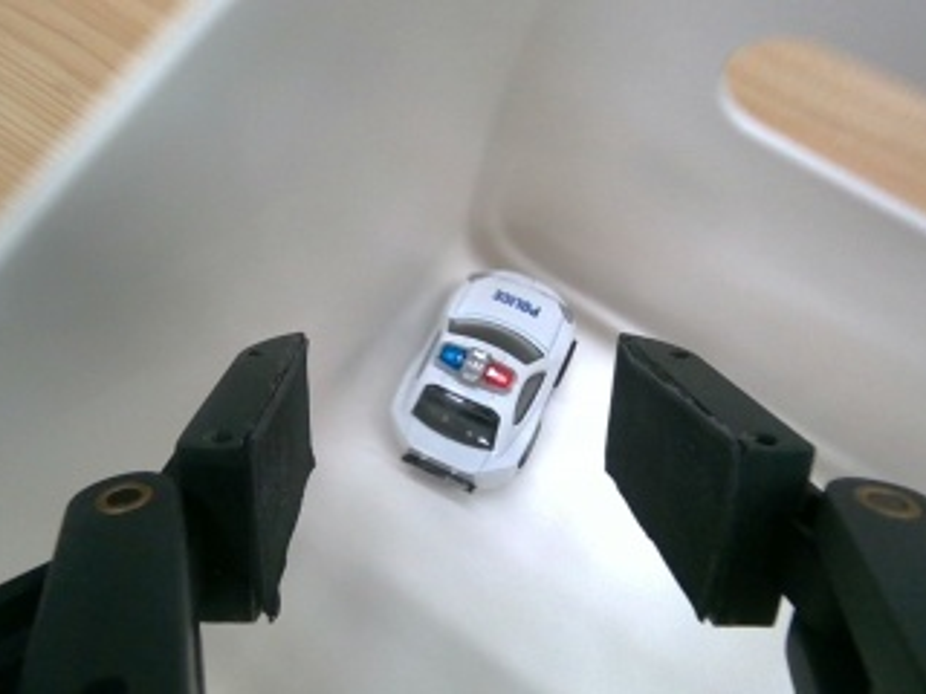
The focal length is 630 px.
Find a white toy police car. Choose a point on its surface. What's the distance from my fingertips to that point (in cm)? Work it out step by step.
Where the fingertips would meet: pixel (456, 394), depth ≈ 11.2 cm
White toy police car: pixel (478, 386), depth ≈ 17.3 cm
Forward = object depth - fingertip depth = 17.3 - 11.2 = 6.1 cm
Right of the fingertips ≈ 1.1 cm
Down from the fingertips ≈ 0.2 cm
Total distance = √(forward² + right² + down²) = √(6.1² + 1.1² + 0.2²) = 6.2 cm
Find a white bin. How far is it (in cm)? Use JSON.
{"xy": [345, 151], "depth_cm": 11.4}
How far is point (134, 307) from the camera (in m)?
0.095
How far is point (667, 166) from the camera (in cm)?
13.7
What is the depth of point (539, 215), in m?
0.177
